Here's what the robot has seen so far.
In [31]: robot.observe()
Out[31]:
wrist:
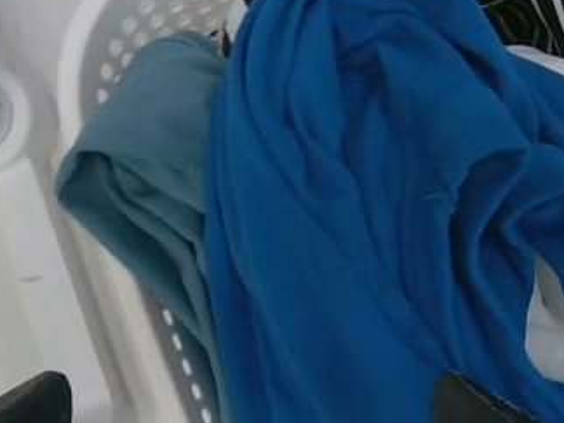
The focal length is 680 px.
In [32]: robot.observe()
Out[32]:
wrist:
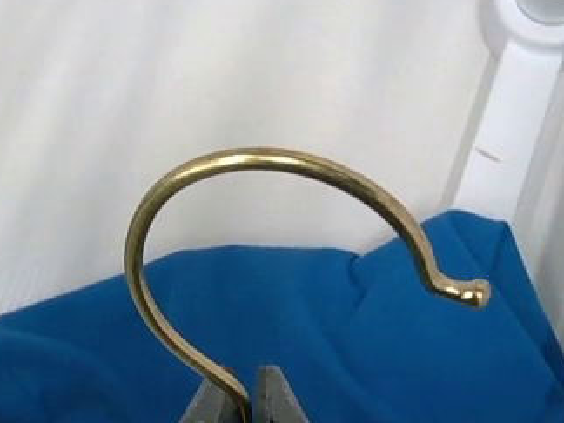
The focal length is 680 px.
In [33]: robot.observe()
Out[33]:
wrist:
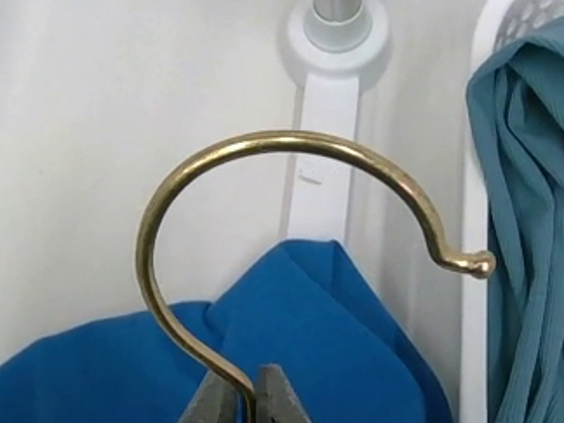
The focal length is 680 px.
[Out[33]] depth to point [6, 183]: 38 centimetres
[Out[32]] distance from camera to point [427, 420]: 29 centimetres
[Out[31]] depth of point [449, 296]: 24 centimetres
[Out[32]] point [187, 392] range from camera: 32 centimetres
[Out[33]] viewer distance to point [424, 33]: 41 centimetres
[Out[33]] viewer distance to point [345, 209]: 35 centimetres
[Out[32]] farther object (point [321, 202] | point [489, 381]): Point [321, 202]
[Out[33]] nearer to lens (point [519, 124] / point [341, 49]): Point [519, 124]
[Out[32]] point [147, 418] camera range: 31 centimetres
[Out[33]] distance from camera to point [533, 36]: 27 centimetres
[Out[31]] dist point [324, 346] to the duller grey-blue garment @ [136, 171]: 10 centimetres
